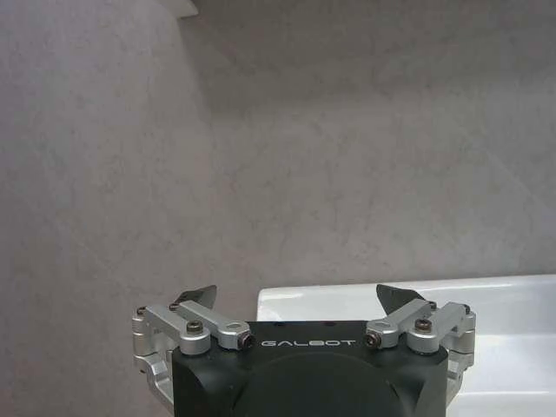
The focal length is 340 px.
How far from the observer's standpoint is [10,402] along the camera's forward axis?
1.910ft

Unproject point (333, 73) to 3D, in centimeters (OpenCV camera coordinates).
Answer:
(6.4, -17.2, 41.3)

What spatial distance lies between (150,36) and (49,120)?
18.8 centimetres

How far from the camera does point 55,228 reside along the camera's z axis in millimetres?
505

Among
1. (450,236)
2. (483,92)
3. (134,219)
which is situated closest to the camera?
(483,92)

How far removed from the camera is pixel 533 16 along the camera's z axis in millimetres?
377

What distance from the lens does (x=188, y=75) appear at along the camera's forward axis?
43.5 centimetres

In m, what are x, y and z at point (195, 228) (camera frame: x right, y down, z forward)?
(-0.118, 0.019, 0.475)

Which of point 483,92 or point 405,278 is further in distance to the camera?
point 405,278

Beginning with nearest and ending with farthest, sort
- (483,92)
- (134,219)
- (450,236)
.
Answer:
(483,92) → (450,236) → (134,219)

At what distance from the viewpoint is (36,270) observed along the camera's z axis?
20.59 inches

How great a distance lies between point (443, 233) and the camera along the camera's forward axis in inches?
17.15

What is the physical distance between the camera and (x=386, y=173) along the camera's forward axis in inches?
16.90

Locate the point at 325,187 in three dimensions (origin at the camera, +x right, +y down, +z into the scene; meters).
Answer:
(0.058, -0.035, 0.442)

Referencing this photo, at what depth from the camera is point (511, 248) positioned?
0.43 metres

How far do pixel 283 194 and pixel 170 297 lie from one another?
235mm

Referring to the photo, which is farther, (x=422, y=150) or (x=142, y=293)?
(x=142, y=293)

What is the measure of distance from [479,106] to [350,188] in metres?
0.18

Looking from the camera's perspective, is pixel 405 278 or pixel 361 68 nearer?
pixel 361 68

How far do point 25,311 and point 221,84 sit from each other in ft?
1.56

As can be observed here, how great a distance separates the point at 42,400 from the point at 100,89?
524 mm

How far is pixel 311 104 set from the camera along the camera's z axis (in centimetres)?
42.3

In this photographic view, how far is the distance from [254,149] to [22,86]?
34.1cm
